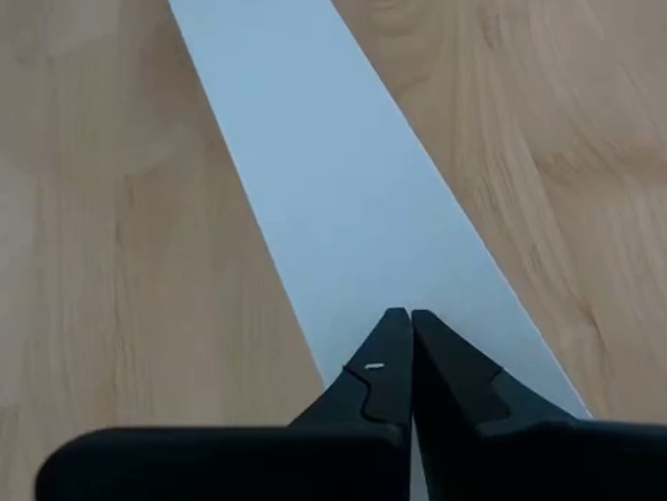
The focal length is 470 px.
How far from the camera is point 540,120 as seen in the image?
16.4cm

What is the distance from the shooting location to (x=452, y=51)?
0.602 ft

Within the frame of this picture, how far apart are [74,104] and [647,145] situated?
23.5 cm

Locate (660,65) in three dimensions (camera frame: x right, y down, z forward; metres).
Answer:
(0.116, -0.066, 0.158)

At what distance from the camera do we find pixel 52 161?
0.210 meters

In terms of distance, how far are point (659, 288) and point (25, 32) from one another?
299 mm

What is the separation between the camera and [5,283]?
19.3cm

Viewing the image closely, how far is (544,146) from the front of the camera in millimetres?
161

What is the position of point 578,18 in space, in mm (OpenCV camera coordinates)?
(94, -89, 173)

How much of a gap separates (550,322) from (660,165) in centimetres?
6.5

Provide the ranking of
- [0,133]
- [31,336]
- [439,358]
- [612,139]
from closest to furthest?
[439,358], [612,139], [31,336], [0,133]

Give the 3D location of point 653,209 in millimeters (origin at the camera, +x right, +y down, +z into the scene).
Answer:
(103, -13, 144)

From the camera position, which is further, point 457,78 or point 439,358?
point 457,78

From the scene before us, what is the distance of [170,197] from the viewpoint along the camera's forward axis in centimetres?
19.5

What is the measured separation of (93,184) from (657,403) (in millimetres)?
220

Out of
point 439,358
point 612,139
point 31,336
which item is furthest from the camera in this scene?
point 31,336

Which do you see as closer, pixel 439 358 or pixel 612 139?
pixel 439 358

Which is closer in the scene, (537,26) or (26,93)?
(537,26)

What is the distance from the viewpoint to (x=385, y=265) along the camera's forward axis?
0.373ft

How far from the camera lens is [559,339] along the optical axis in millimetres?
140

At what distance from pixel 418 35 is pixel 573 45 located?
0.060 meters

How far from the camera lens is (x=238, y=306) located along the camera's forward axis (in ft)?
0.567

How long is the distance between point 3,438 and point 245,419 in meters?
0.093
